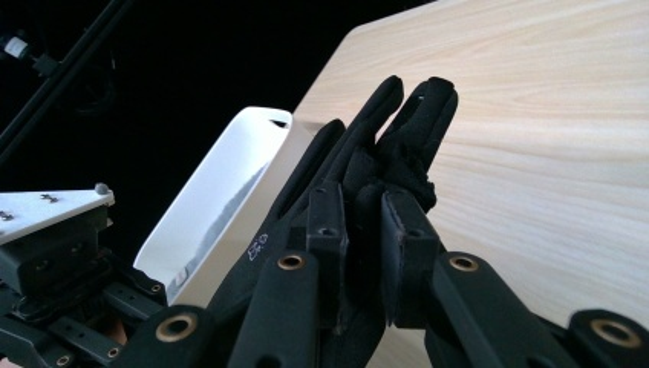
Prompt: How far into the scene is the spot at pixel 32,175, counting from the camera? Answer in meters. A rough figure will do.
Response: It's about 0.87 m away.

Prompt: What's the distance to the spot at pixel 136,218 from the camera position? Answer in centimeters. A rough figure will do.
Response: It's about 104 cm away.

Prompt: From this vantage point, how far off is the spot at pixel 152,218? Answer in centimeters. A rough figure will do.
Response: About 107 cm.

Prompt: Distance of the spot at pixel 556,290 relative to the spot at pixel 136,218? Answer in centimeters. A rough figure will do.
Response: 112 cm

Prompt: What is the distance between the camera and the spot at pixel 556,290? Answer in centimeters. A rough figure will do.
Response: About 19 cm.

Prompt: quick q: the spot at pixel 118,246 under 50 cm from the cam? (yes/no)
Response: no

